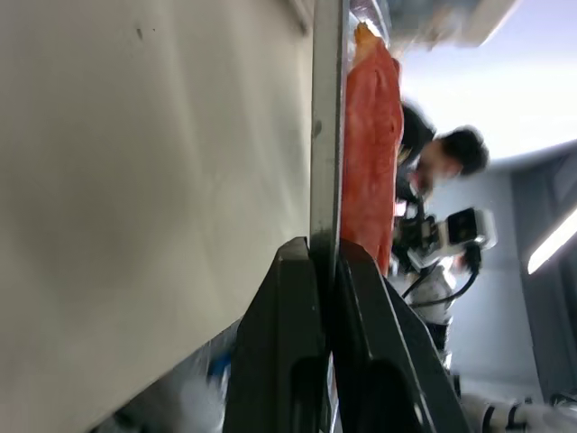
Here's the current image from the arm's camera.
Input: Can you tell how far the spot at pixel (224, 179) is from the camera? [inches] Use a full sentence.
Output: Judging by eye, the spot at pixel (224, 179) is 6.7 inches from the camera.
Input: Give me the depth of the spot at pixel (315, 204). [inches] Use a full sentence.
Output: Measured from the camera, the spot at pixel (315, 204) is 2.9 inches away.
Input: Can you tell how much farther the camera is from the spot at pixel (387, 155) than from the spot at pixel (326, 167)? [inches] Use a full sentence.
Output: The range offset of the spot at pixel (387, 155) beyond the spot at pixel (326, 167) is 1.9 inches.
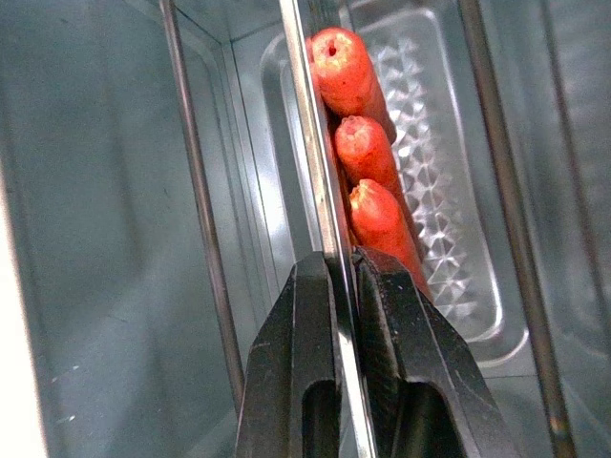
Input: Can you tell how far the spot at pixel (390, 243) is from the camera? [inches] Use a full sentence.
Output: Judging by eye, the spot at pixel (390, 243) is 4.2 inches from the camera.
Input: Give me the depth of the spot at pixel (311, 109). [inches] Use a full sentence.
Output: Measured from the camera, the spot at pixel (311, 109) is 3.8 inches away.
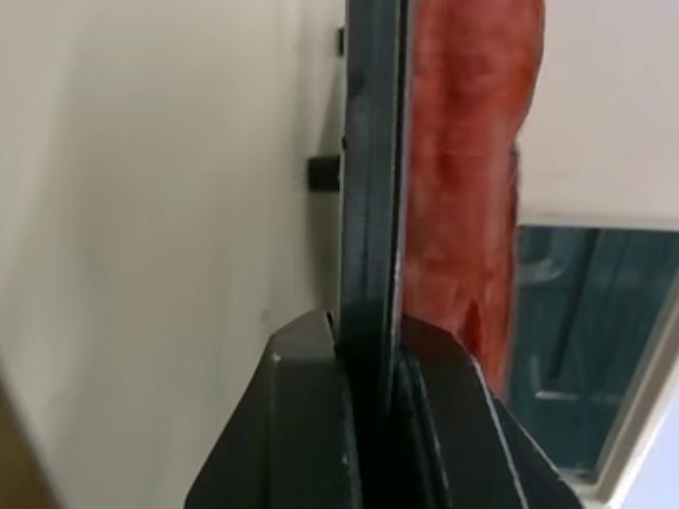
Input: Can you tell how far the spot at pixel (300, 410) is from the camera? [inches] Use a full sentence.
Output: Judging by eye, the spot at pixel (300, 410) is 2.6 inches from the camera.
Input: Give me the depth of the spot at pixel (273, 344). [inches] Use a full sentence.
Output: Measured from the camera, the spot at pixel (273, 344) is 3.0 inches away.
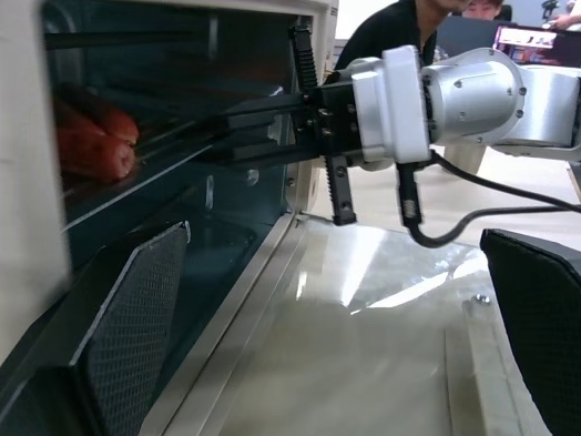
Input: Can you tell how far the spot at pixel (566, 188) is from the camera? [inches] Use a full sentence.
Output: Judging by eye, the spot at pixel (566, 188) is 21.2 inches from the camera.
Input: Give me the depth of the spot at pixel (430, 261). [inches] Use a full sentence.
Output: Measured from the camera, the spot at pixel (430, 261) is 14.3 inches away.
